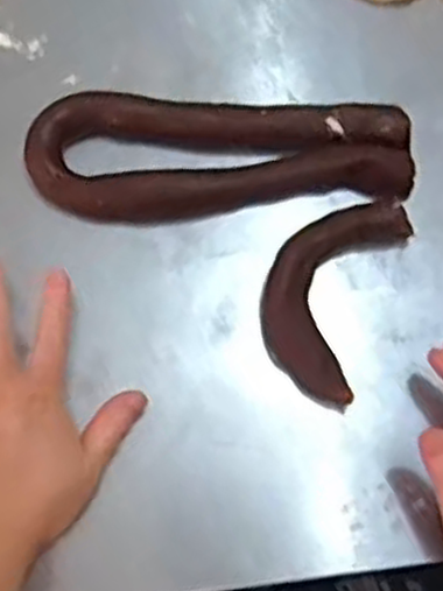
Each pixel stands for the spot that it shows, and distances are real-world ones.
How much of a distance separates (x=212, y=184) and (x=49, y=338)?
149mm

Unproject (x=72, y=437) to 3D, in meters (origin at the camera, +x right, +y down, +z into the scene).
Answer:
(-0.087, 0.083, 0.522)

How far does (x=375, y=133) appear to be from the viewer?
23.13 inches

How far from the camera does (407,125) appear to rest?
1.937ft

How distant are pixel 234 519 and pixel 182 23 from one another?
0.336m

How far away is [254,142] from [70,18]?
16.3cm

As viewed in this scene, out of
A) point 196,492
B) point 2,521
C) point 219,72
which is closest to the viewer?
point 2,521

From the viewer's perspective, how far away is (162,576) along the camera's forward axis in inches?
20.89

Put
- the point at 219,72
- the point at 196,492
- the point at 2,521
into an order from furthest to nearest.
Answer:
the point at 219,72, the point at 196,492, the point at 2,521

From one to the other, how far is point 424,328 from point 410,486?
0.098 metres

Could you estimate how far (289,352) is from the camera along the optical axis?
0.558 meters

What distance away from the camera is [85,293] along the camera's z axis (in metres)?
0.571

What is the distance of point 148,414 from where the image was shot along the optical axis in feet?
1.817

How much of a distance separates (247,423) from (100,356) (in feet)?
0.327

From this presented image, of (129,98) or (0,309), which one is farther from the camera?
(129,98)

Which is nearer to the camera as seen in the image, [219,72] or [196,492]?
[196,492]

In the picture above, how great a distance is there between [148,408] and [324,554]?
13.3 cm

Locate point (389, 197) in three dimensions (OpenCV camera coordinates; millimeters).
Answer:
(106, -63, 588)

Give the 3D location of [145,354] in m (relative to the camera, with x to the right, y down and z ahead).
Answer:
(-0.048, 0.037, 0.563)

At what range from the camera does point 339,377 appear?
1.814 feet

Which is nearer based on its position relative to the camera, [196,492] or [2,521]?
[2,521]

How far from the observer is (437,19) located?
0.633m

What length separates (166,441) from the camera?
1.810 feet
